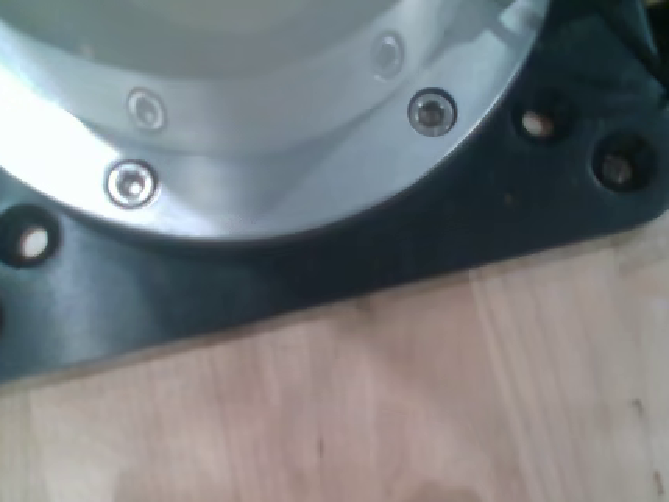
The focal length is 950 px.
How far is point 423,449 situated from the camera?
174mm

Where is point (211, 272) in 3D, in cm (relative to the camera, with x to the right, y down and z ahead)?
(-2.3, 0.4, 17.6)

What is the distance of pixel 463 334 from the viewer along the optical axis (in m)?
0.18

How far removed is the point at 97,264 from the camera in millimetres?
176

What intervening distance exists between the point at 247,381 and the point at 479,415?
0.143ft

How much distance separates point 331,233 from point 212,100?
3.4cm

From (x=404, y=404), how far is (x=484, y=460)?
0.02 m

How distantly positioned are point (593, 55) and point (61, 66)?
3.78 inches

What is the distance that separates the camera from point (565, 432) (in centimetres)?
17.4

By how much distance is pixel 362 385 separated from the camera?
0.577 ft

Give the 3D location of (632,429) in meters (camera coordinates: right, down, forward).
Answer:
(0.055, 0.033, 0.174)

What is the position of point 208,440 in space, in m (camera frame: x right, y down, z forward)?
(-0.023, 0.035, 0.175)

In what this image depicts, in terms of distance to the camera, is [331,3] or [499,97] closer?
[331,3]

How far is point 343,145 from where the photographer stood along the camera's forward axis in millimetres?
167

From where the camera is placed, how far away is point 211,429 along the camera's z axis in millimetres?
175

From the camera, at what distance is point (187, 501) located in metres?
0.17

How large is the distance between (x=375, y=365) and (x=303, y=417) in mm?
16

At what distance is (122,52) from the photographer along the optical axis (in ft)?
0.43

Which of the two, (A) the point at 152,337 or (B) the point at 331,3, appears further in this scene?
(A) the point at 152,337
